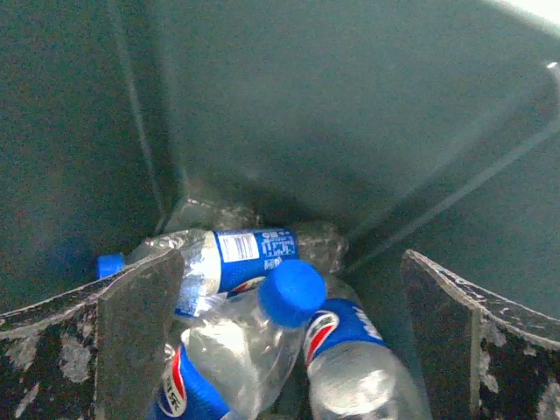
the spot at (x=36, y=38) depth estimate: 17 cm
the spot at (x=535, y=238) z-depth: 19 cm
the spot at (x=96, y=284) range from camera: 11 cm
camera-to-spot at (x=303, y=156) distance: 32 cm
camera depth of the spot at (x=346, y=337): 23 cm
